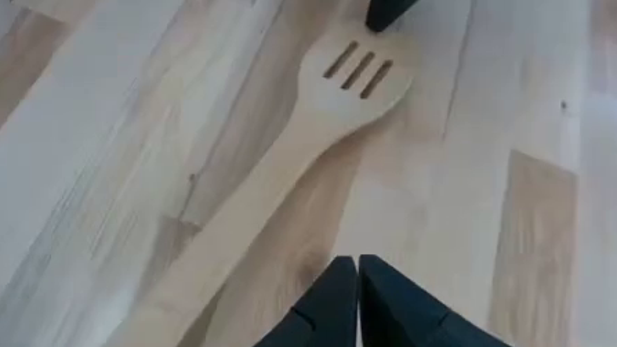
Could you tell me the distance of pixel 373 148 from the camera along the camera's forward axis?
0.843 feet

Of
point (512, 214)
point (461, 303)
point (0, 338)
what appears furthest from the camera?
point (512, 214)

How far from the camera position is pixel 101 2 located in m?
0.27

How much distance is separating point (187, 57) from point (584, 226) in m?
0.25

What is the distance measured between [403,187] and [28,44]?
8.62 inches

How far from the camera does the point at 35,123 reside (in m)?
0.23

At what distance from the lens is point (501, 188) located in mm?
261

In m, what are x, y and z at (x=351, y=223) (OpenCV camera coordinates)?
(0.023, 0.026, 0.235)

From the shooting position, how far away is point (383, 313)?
0.08 meters

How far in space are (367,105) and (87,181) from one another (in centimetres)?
15.8

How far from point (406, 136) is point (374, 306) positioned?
19.3cm

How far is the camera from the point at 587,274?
0.25 metres

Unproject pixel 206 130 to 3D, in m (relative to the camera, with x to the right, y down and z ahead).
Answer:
(-0.055, -0.023, 0.244)

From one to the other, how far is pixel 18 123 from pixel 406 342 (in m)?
0.23

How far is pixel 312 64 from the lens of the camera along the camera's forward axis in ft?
0.90

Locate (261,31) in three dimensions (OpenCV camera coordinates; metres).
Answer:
(-0.029, -0.087, 0.279)

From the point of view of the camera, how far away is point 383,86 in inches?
10.93

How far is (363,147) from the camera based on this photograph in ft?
0.84

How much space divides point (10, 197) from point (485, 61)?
288 millimetres

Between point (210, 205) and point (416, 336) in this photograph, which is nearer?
point (416, 336)

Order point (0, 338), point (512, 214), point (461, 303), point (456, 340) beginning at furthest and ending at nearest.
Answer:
point (512, 214)
point (461, 303)
point (0, 338)
point (456, 340)

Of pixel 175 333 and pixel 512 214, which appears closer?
pixel 175 333
